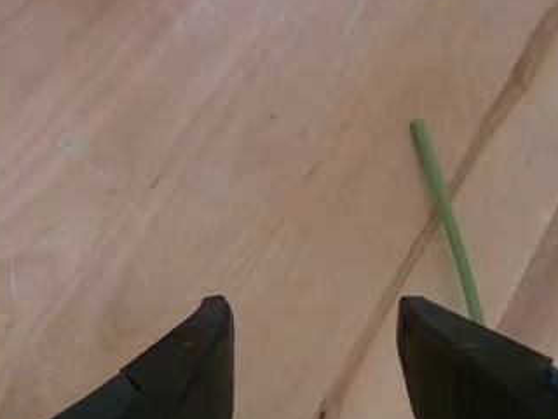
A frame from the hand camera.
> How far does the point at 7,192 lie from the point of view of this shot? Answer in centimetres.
It's roughly 17.6 centimetres from the lens.
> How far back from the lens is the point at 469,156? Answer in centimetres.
It's 23.1 centimetres away.
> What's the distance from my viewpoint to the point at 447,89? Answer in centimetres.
Maybe 23.3 centimetres.
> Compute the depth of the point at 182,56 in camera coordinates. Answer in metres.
About 0.201 metres.
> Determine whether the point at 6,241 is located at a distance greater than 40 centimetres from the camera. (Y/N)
N.
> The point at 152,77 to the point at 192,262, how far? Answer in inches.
~2.6 inches
